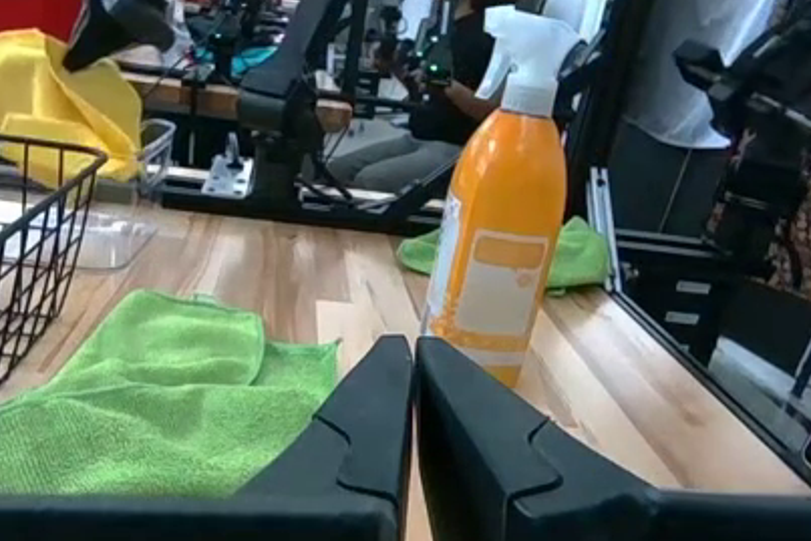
Compute the lateral displacement of the green towel at (178, 403) from the center of the fingertips.
Estimate: 11 cm to the left.
Is the green towel at (178, 403) beyond where the jaws end up after a 40 cm advance along their pointing direction?
No
